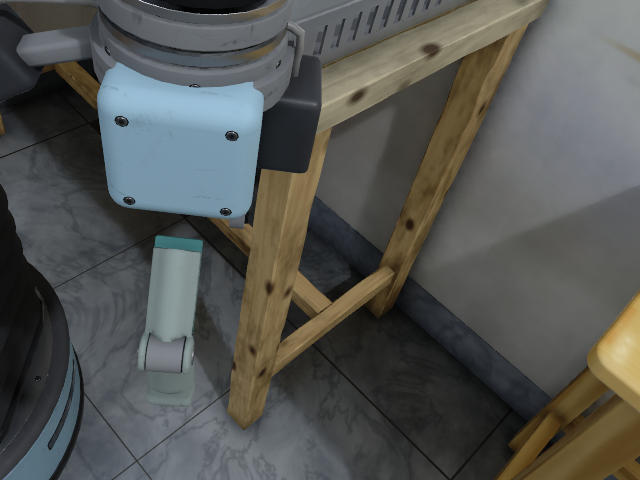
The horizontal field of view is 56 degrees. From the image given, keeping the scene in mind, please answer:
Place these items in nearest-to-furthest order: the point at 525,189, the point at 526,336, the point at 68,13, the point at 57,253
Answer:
the point at 525,189, the point at 526,336, the point at 57,253, the point at 68,13

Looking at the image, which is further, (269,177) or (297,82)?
(269,177)

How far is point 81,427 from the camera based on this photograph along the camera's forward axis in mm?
1068

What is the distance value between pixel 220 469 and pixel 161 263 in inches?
36.58

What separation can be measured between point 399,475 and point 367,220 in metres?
0.508

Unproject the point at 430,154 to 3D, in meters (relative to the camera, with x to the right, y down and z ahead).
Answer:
(0.181, -0.140, 0.994)

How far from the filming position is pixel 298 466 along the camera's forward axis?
3.577 ft

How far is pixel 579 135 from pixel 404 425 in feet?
2.073

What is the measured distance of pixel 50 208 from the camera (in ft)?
4.467

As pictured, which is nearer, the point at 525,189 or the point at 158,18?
the point at 158,18

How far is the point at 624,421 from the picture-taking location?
50.1cm

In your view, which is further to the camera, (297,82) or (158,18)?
(297,82)

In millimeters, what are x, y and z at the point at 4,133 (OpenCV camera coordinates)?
(-770, -260, 1480)

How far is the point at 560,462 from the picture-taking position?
0.582m

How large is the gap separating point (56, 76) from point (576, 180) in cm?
131.7

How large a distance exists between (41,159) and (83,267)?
1.137 feet

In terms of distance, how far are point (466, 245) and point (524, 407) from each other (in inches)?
14.39

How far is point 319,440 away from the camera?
112.8 cm

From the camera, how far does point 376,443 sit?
114.3 cm

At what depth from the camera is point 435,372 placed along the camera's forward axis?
1.264 m

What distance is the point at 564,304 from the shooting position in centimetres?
102.2

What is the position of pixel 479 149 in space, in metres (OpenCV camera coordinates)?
(0.262, -0.149, 0.996)

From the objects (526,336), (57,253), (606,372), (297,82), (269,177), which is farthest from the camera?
(57,253)
